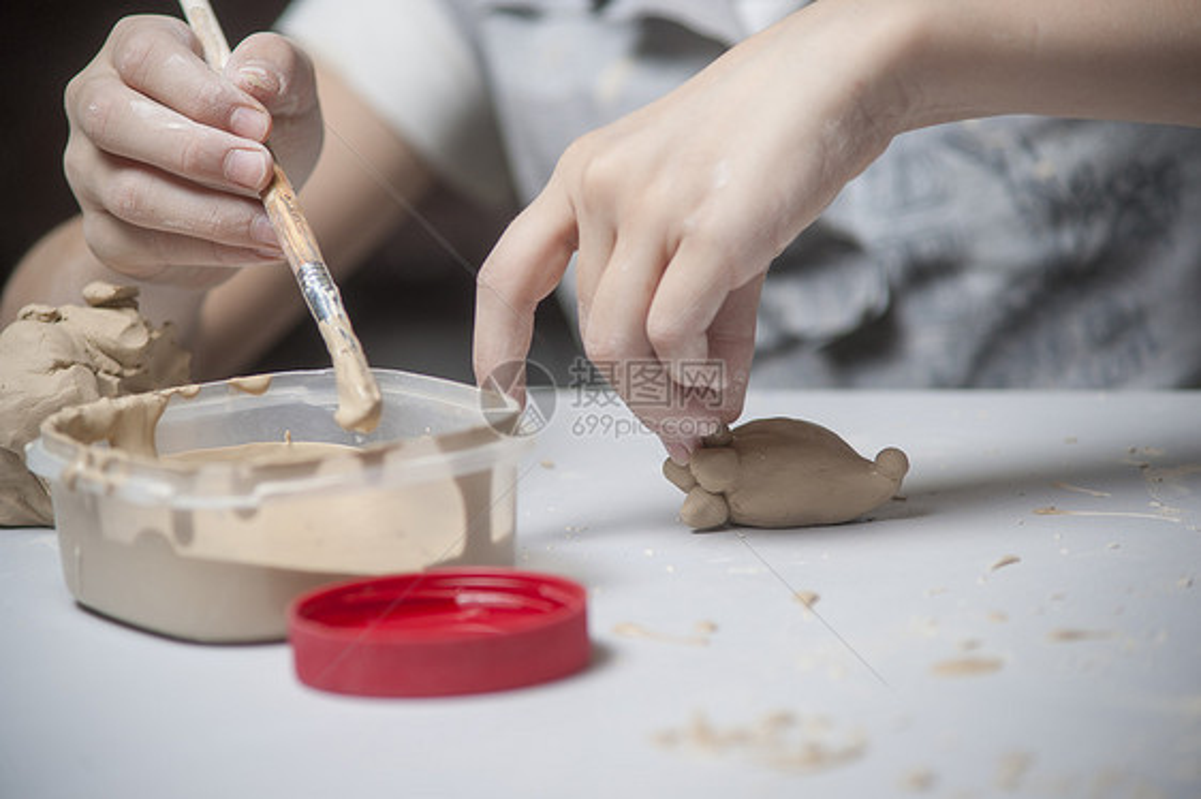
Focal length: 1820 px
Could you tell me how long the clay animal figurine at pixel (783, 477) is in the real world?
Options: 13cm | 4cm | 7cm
7cm
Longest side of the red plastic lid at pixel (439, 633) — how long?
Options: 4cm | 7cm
7cm
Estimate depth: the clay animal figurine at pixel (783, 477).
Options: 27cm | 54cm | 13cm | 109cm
54cm
